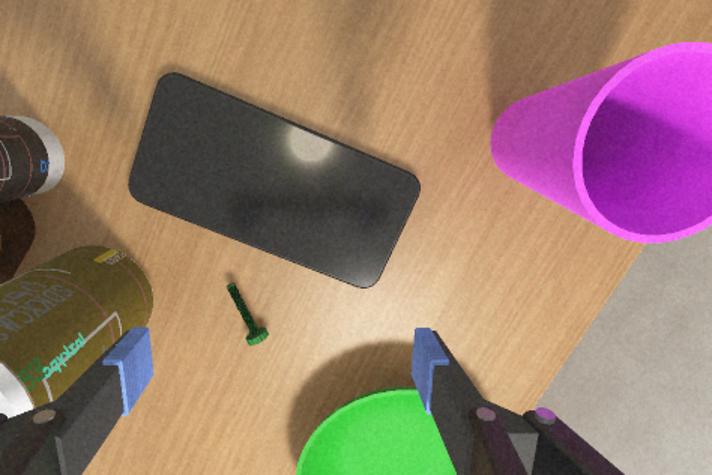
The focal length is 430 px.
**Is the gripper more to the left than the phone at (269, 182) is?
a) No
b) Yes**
a)

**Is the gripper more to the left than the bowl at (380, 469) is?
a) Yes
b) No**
a)

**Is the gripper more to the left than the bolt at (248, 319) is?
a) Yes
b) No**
b)

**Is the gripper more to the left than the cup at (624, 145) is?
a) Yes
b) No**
a)

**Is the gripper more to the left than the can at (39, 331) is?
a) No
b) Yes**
a)

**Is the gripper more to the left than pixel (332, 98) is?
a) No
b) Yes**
b)

